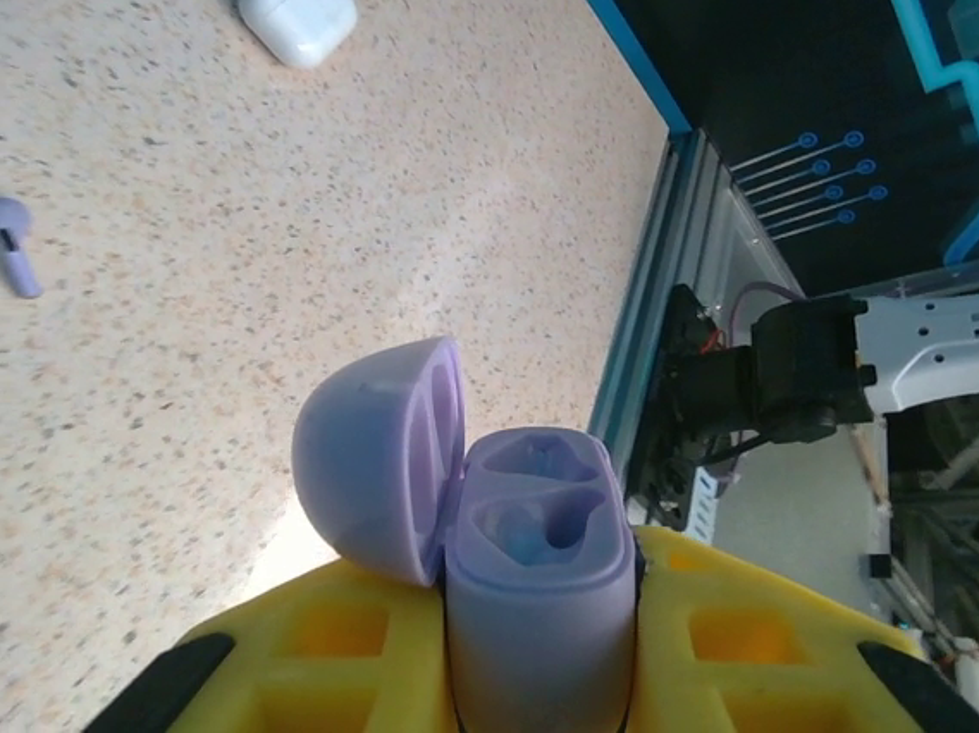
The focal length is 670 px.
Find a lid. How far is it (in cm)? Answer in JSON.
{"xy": [379, 439], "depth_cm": 6.5}
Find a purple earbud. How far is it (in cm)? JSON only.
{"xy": [7, 217], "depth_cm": 21.1}
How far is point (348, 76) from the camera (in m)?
0.35
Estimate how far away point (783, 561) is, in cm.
62.7
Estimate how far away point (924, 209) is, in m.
0.69
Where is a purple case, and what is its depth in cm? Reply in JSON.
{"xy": [523, 525], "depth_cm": 7.3}
